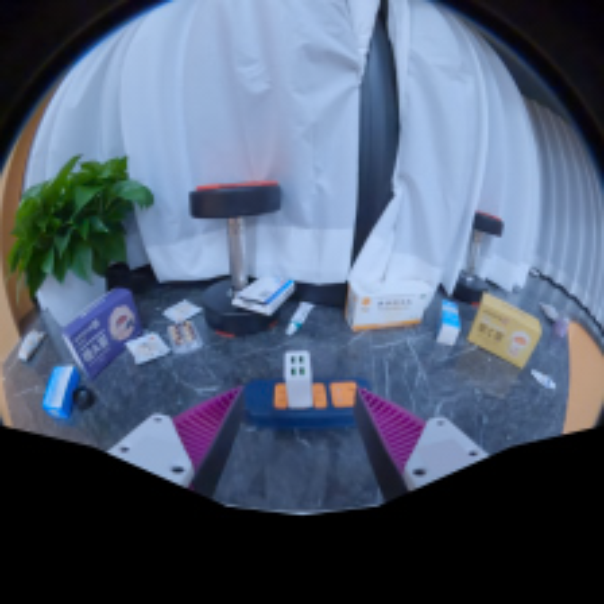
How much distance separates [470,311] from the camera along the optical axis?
53.2 cm

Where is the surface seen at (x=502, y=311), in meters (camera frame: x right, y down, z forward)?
(0.403, 0.021, 0.341)

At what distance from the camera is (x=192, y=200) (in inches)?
12.65

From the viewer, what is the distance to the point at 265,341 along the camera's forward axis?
1.375 ft

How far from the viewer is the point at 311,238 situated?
451mm

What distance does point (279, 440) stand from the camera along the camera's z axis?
24.7 cm

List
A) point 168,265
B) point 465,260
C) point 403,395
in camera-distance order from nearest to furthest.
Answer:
point 403,395 → point 168,265 → point 465,260

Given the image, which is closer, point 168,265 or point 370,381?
point 370,381

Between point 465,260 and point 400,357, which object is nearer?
point 400,357

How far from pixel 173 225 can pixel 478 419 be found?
0.674 metres

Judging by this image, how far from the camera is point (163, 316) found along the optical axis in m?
0.466

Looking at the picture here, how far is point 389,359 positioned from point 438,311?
253 millimetres

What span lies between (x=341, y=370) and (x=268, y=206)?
0.284 m

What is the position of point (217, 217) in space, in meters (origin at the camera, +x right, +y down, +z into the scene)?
(-0.128, -0.126, 0.322)

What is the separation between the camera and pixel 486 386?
0.299 m

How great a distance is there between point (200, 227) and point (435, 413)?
573 mm

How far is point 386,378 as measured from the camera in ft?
1.122

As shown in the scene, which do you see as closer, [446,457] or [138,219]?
[446,457]

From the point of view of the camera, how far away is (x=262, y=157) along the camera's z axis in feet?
1.219

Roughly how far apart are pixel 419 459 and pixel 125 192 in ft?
1.718

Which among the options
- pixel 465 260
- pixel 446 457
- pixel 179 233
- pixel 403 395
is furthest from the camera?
pixel 465 260

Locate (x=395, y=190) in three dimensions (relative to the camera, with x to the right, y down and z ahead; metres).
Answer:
(0.184, -0.221, 0.407)

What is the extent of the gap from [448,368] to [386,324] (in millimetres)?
158
